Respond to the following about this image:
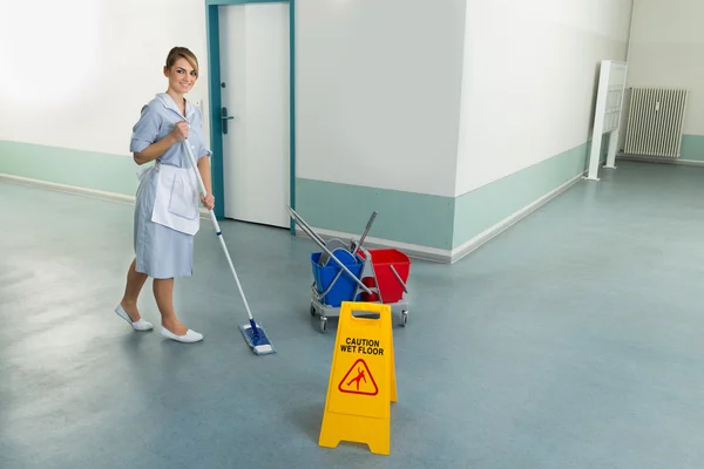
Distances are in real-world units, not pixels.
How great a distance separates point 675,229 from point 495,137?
228 centimetres

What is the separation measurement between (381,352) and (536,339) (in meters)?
1.49

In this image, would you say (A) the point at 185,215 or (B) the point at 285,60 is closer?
(A) the point at 185,215

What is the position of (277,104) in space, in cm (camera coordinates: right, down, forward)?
(-68, -119, 573)

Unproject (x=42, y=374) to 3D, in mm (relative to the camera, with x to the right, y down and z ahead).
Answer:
(-1520, 690, 3080)

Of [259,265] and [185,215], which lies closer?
[185,215]

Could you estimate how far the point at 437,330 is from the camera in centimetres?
375

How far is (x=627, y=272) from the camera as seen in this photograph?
4918 millimetres

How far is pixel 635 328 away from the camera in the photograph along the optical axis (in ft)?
12.5

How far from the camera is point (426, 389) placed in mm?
3021

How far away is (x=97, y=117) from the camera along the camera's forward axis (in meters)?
6.81

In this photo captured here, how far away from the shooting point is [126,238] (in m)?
5.56

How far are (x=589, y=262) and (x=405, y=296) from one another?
2066 mm

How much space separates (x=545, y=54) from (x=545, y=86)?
1.12 feet

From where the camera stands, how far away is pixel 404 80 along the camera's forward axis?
491 cm

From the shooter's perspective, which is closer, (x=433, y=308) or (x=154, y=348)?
(x=154, y=348)

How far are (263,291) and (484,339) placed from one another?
61.4 inches

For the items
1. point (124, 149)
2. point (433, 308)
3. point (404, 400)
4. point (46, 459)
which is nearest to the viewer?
point (46, 459)

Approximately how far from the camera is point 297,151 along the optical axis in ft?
18.3

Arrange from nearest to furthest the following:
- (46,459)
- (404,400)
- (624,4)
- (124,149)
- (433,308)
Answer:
(46,459)
(404,400)
(433,308)
(124,149)
(624,4)

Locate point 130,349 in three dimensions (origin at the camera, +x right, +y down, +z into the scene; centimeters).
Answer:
(-119, 62, 337)

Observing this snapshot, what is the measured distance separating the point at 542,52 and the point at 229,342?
4.68 metres

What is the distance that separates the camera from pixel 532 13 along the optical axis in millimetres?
5949
